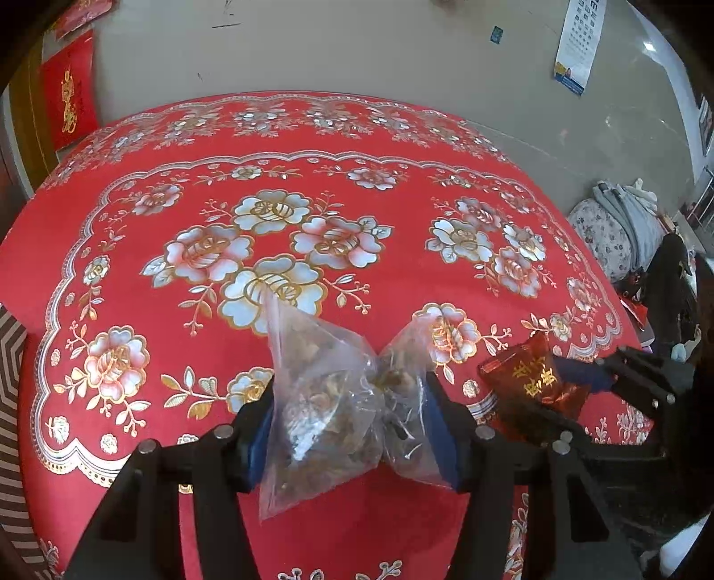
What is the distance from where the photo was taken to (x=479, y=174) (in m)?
0.312

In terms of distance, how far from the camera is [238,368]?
124 mm

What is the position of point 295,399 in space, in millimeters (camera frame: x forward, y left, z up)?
(92, 20, -33)

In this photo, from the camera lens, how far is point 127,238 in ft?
0.492

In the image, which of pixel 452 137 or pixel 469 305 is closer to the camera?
pixel 469 305

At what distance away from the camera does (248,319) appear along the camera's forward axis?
5.50 inches

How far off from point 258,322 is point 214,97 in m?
0.501

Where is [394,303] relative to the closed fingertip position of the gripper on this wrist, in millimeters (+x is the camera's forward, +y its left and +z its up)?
(34, -25, 37)

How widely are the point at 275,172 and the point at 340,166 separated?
66 mm

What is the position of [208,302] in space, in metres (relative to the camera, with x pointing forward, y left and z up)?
(0.139, 0.082, 0.003)

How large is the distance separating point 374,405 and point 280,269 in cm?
10.2

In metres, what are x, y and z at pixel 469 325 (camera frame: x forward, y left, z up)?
(0.167, -0.076, -0.012)

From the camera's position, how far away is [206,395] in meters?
0.113

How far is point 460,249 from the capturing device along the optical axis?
8.16 inches

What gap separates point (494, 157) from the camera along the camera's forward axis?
383 millimetres

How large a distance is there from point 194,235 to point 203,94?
17.46 inches

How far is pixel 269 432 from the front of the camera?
0.083 m

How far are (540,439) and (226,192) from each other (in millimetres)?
273

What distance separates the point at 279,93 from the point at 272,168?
1.037ft

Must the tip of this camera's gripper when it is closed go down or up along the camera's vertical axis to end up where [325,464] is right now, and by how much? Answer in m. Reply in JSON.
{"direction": "down", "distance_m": 0.020}

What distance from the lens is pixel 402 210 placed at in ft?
0.724

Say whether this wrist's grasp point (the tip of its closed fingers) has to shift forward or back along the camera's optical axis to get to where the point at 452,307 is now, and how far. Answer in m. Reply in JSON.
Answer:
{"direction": "forward", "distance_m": 0.042}

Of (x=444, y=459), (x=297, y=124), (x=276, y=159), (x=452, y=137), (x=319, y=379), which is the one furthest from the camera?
(x=452, y=137)

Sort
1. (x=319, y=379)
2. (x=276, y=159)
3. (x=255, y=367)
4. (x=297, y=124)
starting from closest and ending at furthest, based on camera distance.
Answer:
(x=319, y=379)
(x=255, y=367)
(x=276, y=159)
(x=297, y=124)

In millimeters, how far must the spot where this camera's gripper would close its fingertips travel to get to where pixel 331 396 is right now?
37

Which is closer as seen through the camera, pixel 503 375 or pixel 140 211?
pixel 503 375
